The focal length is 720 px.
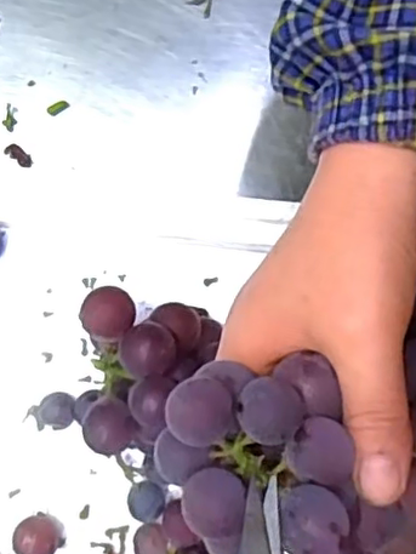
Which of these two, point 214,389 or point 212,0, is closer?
point 214,389

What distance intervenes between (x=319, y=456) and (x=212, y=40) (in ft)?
0.996

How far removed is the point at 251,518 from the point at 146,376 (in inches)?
5.34

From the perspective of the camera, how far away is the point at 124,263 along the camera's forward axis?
0.427 m

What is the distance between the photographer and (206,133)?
45.3 centimetres

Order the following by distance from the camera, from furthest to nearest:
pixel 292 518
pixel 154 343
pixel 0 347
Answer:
1. pixel 0 347
2. pixel 154 343
3. pixel 292 518

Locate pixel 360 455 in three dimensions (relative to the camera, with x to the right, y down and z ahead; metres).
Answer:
(0.050, 0.059, 0.248)

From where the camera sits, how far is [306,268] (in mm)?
257

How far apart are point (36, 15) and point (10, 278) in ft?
0.579

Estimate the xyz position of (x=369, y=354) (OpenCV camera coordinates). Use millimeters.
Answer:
(52, 25, 240)

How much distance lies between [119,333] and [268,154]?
0.163 m

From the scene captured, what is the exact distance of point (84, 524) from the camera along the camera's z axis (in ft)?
1.368

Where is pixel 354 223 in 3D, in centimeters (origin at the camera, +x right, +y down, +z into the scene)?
(5.1, -1.9, 25.2)

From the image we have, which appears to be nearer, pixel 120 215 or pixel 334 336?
pixel 334 336

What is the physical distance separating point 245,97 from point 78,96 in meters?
0.107

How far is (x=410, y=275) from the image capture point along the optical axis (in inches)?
9.73

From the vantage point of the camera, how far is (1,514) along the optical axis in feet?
1.363

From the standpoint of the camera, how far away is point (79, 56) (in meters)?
0.456

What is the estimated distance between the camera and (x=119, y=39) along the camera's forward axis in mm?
459

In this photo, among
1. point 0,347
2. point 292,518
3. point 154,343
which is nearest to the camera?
point 292,518

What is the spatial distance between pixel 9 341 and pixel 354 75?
0.258 m

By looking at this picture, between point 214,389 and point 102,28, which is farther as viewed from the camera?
point 102,28

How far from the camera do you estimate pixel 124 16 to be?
459 millimetres
